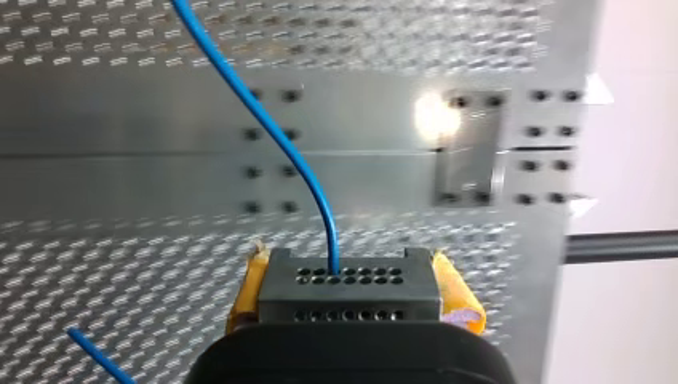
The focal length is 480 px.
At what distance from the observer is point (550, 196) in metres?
0.436

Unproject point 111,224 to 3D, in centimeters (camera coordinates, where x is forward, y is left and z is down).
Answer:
(38.9, 18.5, 1.6)

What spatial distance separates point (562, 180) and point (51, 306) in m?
0.450

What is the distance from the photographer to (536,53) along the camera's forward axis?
0.403m

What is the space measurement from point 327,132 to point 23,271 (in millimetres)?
269

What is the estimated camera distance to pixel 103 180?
0.380m

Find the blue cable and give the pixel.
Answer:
(279, 136)

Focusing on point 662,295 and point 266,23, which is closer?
point 266,23

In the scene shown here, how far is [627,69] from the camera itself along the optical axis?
449 millimetres

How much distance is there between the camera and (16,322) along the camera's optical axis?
0.396 m

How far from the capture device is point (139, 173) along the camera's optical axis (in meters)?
0.383

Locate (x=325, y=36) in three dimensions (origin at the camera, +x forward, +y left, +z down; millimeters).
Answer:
(377, 12, -133)

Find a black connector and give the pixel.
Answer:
(349, 280)

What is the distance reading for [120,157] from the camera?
378 millimetres

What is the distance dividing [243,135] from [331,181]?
0.081 m

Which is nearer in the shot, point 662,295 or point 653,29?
point 653,29

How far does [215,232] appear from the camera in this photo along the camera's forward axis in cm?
40.2

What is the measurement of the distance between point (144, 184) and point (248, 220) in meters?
0.086

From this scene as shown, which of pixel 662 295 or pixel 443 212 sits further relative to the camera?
pixel 662 295
